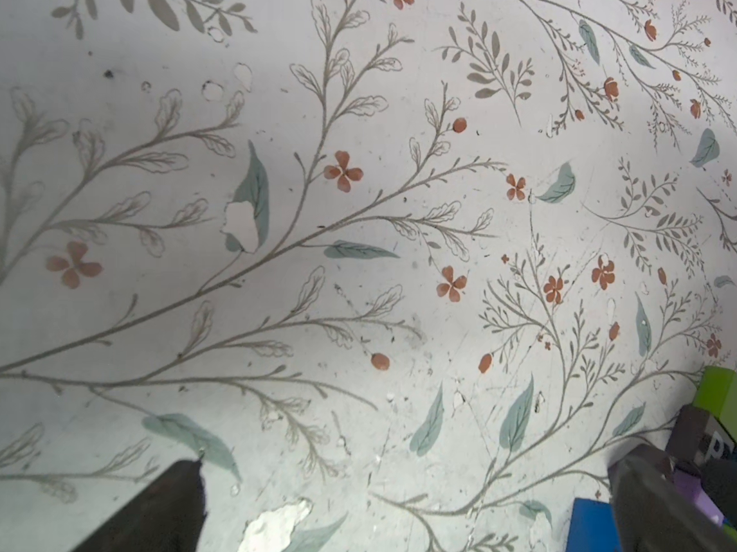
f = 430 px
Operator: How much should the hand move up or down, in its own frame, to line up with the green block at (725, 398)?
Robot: down 0.098 meters
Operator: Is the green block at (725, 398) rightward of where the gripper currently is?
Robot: yes
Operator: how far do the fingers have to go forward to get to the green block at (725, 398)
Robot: around 0.116 meters
